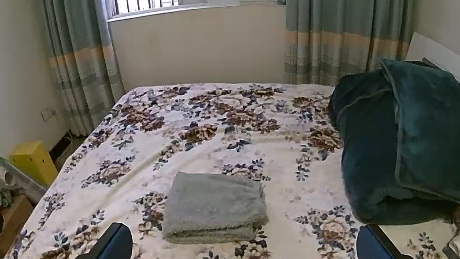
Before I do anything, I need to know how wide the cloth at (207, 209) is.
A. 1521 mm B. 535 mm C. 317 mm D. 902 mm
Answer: C.
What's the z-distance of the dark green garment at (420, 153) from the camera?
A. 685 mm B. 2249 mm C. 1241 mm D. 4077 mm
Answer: A.
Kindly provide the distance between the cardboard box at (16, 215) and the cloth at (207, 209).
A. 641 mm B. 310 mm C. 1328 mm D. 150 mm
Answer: C.
